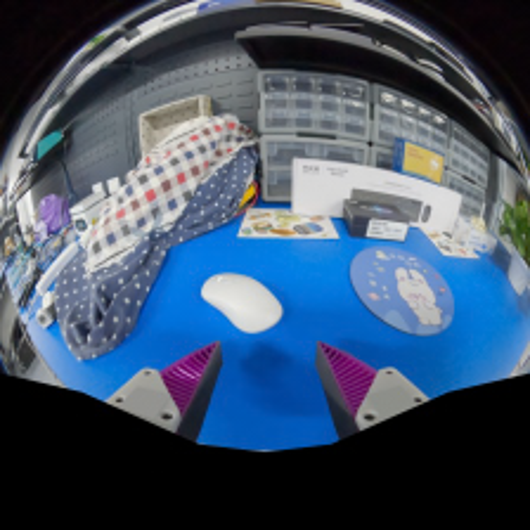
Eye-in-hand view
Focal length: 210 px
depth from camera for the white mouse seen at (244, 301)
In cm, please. approx. 24.7 centimetres
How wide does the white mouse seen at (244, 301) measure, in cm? approx. 6.0 centimetres
